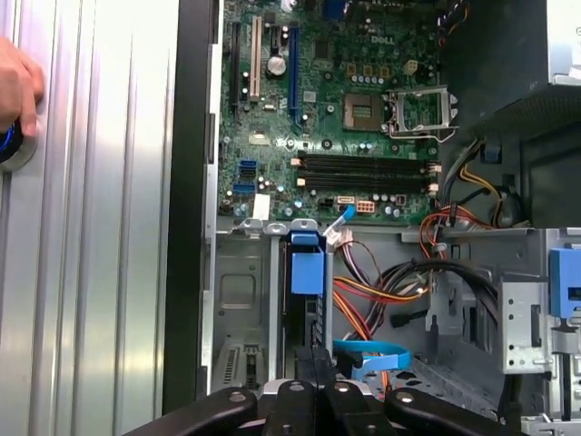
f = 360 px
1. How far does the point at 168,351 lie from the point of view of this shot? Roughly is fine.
0.20 m.
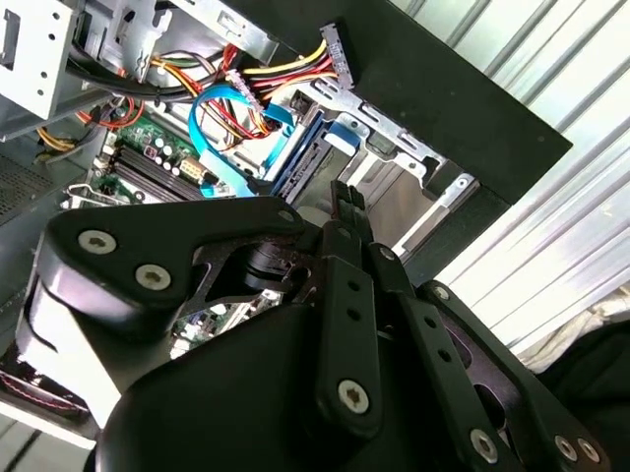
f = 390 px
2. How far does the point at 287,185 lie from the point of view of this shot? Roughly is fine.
0.22 m.
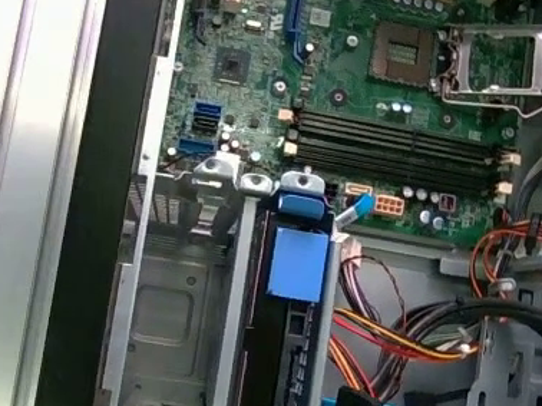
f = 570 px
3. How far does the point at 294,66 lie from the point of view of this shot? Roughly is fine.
0.38 m.
